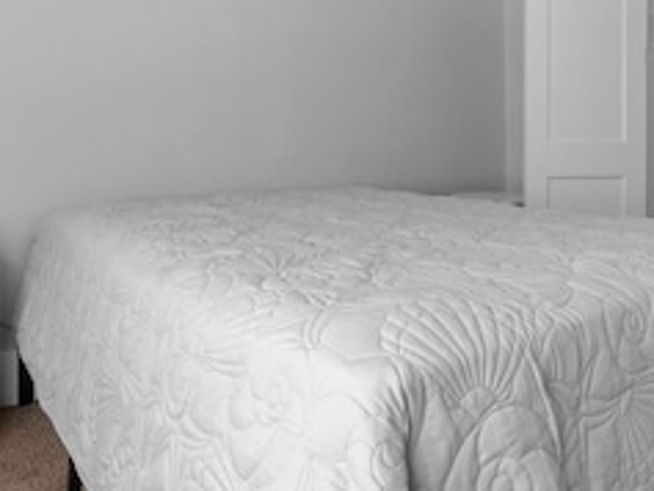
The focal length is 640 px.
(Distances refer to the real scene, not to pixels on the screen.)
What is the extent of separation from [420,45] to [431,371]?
2910mm

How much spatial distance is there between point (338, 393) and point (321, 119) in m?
2.46

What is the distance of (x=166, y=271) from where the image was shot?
3.88 feet

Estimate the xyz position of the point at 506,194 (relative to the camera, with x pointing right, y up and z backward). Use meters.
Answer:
(1.03, 0.31, -3.51)

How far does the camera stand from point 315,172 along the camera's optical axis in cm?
306

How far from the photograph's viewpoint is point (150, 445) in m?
1.01

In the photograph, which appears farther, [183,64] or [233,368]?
[183,64]

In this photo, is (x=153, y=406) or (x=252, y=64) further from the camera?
(x=252, y=64)

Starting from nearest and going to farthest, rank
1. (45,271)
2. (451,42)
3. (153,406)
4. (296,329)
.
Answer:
(296,329) < (153,406) < (45,271) < (451,42)

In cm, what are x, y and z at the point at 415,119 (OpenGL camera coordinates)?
(50, 71, -339)

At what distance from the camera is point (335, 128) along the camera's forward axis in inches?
122

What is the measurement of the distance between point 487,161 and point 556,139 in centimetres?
87

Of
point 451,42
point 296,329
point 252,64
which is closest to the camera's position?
point 296,329

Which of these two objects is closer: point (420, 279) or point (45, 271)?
point (420, 279)

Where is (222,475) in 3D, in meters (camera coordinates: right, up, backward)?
(-0.11, -0.26, -0.82)

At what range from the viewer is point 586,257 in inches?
47.4

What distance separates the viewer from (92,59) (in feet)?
8.07

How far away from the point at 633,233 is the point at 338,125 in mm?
1849

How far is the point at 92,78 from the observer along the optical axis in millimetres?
2474

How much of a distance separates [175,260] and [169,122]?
1.55m

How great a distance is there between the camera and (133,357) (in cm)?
112

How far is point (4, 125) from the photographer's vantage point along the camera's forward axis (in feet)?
7.68

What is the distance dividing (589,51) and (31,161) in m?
2.43
